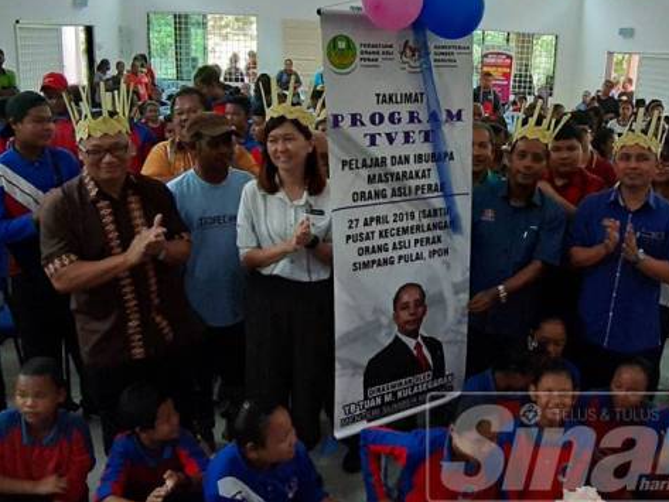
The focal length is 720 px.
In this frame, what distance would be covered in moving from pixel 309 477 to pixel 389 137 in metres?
1.10

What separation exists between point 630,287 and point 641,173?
42 centimetres

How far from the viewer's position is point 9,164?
9.03 feet

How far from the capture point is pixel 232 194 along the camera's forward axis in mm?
2697

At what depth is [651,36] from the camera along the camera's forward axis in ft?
39.5

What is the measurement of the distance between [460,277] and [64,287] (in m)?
1.30

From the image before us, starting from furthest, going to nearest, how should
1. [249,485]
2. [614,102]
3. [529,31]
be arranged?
[529,31] → [614,102] → [249,485]

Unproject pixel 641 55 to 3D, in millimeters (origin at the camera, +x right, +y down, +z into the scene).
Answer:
(5404, -3437, 12491)

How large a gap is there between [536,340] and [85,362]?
5.30 feet

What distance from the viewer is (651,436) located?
2392 mm

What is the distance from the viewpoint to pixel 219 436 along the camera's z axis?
10.4 ft

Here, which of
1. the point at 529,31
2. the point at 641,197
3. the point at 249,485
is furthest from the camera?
the point at 529,31

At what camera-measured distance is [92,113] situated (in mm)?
2396

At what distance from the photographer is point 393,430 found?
2.47 meters

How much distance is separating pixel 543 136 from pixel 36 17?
8878 millimetres

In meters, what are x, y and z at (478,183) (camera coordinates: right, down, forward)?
(0.57, -0.27, 2.84)

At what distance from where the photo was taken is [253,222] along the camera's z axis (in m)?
2.47

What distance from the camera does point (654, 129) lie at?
2.57 metres

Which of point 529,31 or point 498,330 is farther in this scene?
point 529,31

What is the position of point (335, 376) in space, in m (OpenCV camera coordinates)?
(0.00, 0.41, 2.34)

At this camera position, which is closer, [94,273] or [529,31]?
[94,273]

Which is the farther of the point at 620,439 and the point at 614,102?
the point at 614,102

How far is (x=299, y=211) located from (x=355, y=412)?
0.70 m
